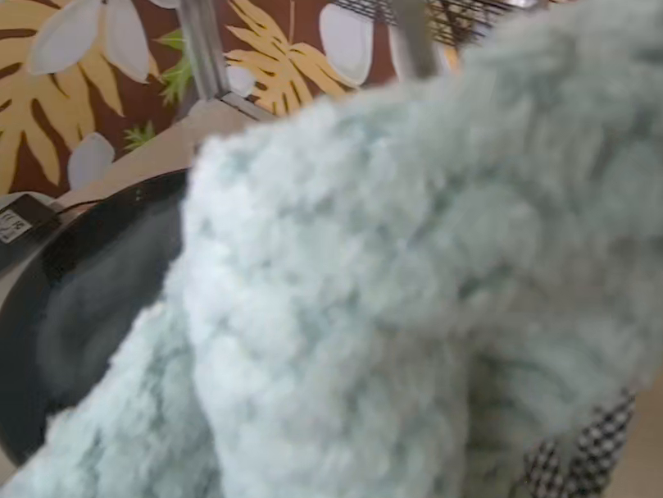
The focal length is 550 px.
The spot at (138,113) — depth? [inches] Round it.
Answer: 31
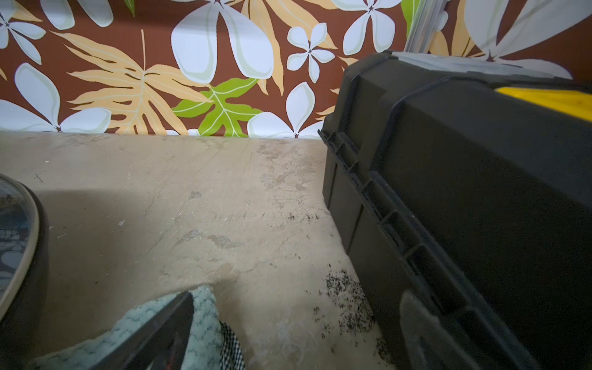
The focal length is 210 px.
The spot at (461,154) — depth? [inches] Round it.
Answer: 4
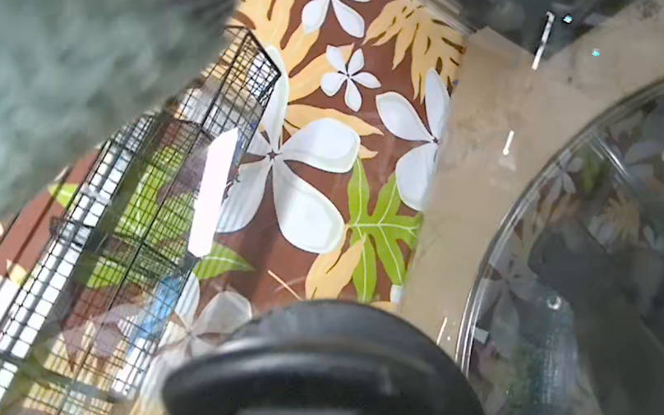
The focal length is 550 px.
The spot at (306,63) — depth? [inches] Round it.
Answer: 31
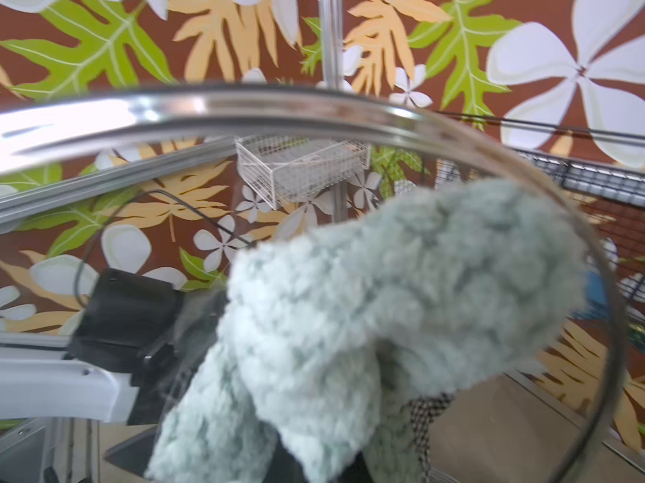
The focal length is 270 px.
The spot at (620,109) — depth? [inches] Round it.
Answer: 13
